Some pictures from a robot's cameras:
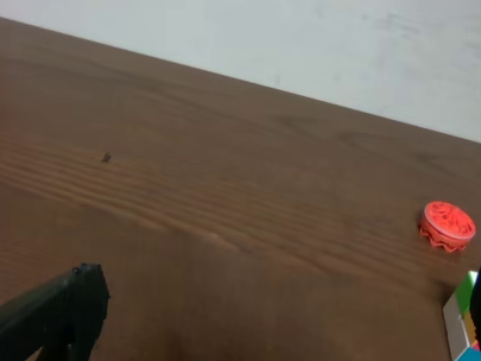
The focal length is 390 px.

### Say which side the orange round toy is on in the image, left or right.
right

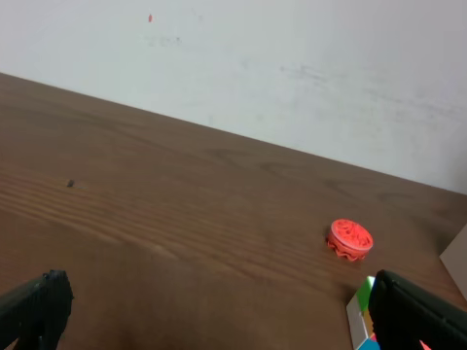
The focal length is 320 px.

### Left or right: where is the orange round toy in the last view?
right

